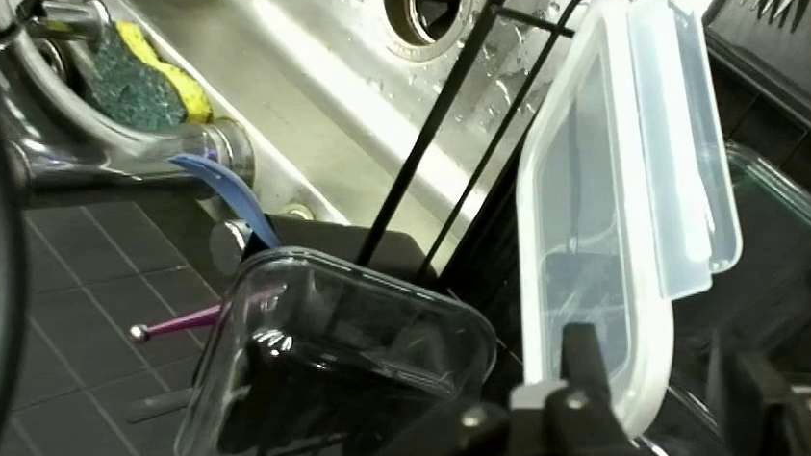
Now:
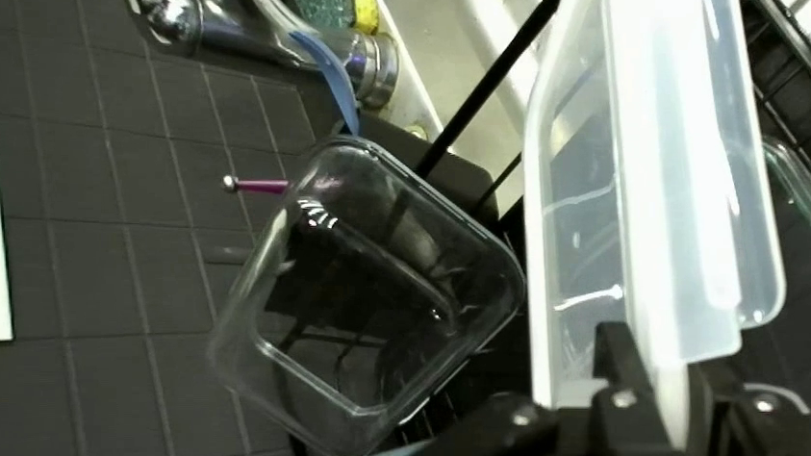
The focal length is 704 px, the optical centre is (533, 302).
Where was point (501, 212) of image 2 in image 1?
[438, 270]
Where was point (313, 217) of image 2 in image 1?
[274, 347]
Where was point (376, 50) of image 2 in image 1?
[223, 137]
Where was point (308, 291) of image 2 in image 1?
[270, 417]
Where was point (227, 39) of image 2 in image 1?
[62, 177]
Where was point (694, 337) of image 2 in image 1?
moved
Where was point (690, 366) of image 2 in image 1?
moved
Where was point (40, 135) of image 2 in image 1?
out of view
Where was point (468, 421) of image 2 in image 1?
on the gripper
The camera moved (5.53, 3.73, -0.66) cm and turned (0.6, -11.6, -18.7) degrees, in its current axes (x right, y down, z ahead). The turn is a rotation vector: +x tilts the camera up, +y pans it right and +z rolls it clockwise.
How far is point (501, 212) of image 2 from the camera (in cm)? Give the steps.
In image 1: (438, 270)
Lens distortion: small
With the camera's turn undone = (438, 270) rotated by (-0.6, 11.6, 18.7) degrees = (593, 272)
Disparity in x = 593 − 501 = 92 px
Pixels from centre = 593 − 533 = 60 px
Depth = (focal length × move right − pixels from centre × move ahead) / disparity = (704 × 5.53 − 60 × (-0.66)) / 92 = (3893.12 − (-39.6)) / 92 = 3932.72 / 92 = 42.7 cm
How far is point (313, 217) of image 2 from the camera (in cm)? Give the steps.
In image 1: (274, 347)
Lens distortion: small
With the camera's turn undone = (274, 347) rotated by (-0.6, 11.6, 18.7) degrees = (422, 293)
Disparity in x = 422 − 313 = 109 px
Pixels from centre = 422 − 533 = -111 px
Depth = (focal length × move right − pixels from centre × move ahead) / disparity = (704 × 5.53 − (-111) × (-0.66)) / 109 = (3893.12 − 73.26) / 109 = 3819.86 / 109 = 35.0 cm
